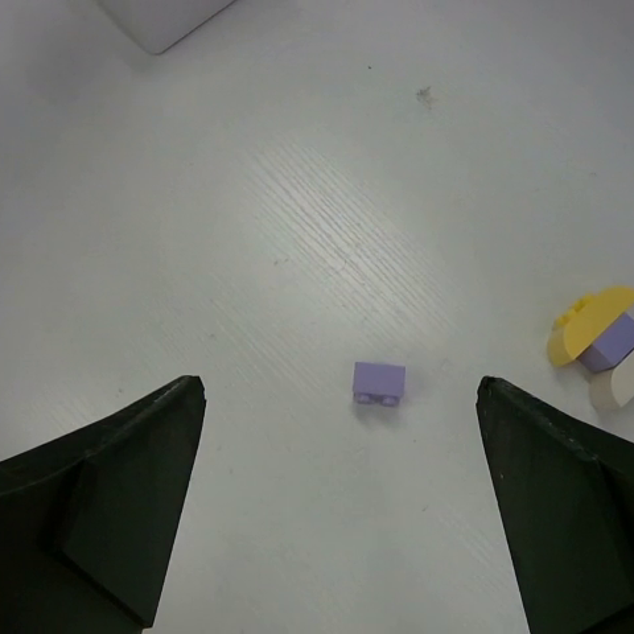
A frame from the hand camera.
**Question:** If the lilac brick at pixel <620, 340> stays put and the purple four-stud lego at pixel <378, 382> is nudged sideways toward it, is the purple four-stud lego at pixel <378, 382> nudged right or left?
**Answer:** Right.

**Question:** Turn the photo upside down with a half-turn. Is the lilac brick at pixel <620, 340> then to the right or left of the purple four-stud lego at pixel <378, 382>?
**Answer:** Left.

